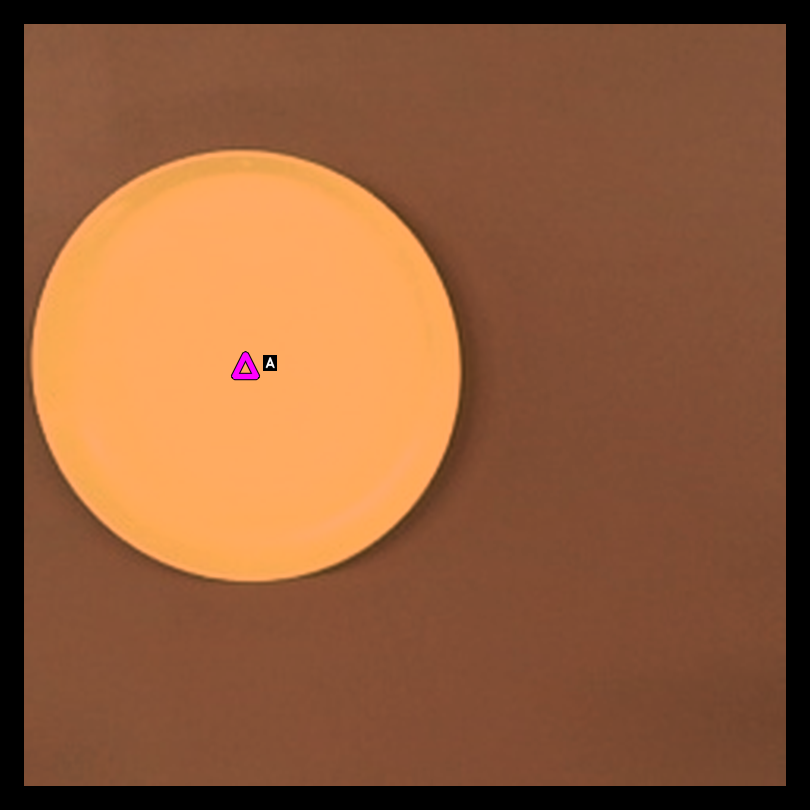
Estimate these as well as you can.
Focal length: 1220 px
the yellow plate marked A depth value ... 53.3 cm
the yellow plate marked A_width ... 18.5 cm
